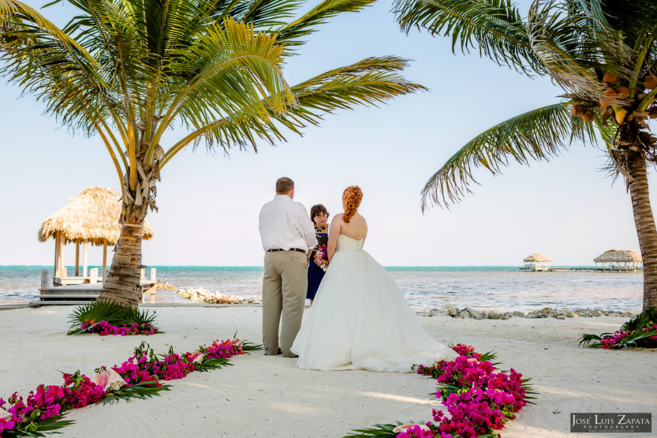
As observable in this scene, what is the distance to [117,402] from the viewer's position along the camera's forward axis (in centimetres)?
322

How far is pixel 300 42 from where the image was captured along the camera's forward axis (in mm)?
6816

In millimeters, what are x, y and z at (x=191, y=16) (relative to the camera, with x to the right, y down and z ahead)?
(-1863, -2748, 6234)

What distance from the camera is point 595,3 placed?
13.2 ft

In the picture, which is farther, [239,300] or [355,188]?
[239,300]

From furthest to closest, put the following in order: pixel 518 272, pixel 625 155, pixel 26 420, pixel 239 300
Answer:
1. pixel 518 272
2. pixel 239 300
3. pixel 625 155
4. pixel 26 420

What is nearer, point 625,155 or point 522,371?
point 522,371

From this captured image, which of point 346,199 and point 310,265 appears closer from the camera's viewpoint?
point 346,199

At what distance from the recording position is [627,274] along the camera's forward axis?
45.9 meters

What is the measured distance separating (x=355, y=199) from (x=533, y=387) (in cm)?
239

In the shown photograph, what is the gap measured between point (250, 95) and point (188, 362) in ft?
9.84

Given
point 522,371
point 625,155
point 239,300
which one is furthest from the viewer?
point 239,300

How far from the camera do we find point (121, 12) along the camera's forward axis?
6637 mm

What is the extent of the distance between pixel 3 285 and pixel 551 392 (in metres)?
37.3

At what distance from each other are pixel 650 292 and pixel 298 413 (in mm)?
5156

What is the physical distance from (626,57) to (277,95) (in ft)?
11.5

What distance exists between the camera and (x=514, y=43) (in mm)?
6113

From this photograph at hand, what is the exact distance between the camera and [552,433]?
8.52 ft

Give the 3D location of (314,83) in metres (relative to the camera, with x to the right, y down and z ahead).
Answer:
(-0.21, -1.95, 6.62)

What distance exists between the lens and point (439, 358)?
423 cm

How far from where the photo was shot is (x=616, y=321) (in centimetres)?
912

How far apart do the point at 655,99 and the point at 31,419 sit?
22.3 feet

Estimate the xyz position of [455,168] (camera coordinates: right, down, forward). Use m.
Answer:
(2.30, -0.90, 8.27)
